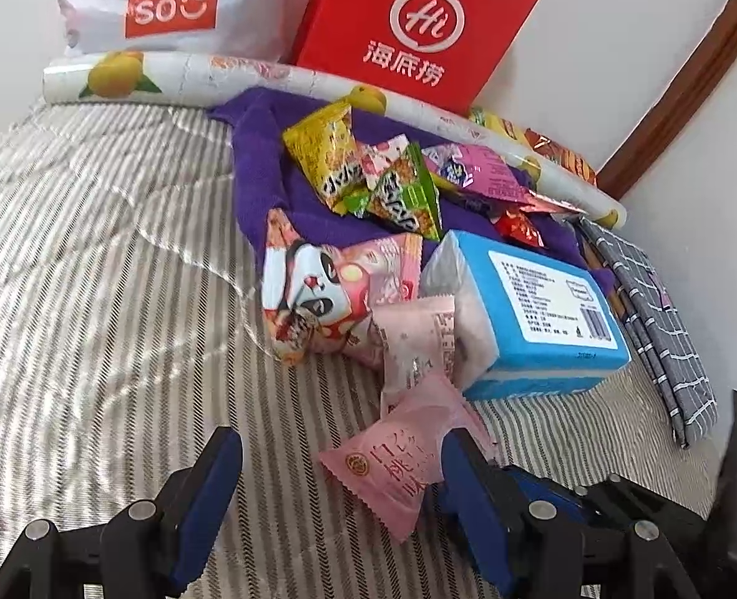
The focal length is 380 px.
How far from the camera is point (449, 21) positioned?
0.34 meters

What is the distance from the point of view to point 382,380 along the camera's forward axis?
0.21m

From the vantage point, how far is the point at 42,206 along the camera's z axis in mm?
183

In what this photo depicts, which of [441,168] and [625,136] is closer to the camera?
[441,168]

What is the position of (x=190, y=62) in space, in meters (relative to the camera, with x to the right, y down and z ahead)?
(-0.157, -0.225, 0.277)

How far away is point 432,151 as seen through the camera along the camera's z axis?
366 millimetres

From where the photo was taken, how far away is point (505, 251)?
0.778 ft

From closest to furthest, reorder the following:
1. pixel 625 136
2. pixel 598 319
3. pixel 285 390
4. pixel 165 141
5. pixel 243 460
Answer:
1. pixel 243 460
2. pixel 285 390
3. pixel 598 319
4. pixel 165 141
5. pixel 625 136

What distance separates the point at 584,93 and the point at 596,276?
1.464ft

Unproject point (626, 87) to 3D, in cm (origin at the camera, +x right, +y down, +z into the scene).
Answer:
(50.5, -42.3, 53.4)

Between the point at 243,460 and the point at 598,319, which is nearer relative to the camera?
the point at 243,460

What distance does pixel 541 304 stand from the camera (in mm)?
216

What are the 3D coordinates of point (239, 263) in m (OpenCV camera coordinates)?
(-0.077, -0.022, 0.221)

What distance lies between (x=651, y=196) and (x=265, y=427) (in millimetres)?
858

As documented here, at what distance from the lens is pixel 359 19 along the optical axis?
0.33 m

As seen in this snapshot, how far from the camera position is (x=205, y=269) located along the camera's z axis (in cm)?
20.8

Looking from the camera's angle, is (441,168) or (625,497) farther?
(441,168)

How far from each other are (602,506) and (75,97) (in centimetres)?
51.1

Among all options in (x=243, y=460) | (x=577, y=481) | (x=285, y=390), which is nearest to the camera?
(x=243, y=460)

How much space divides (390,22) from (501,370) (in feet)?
1.22

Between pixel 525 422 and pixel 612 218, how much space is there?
535 millimetres

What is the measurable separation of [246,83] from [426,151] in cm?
19.0

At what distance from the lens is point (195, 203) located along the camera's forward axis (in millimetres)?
239
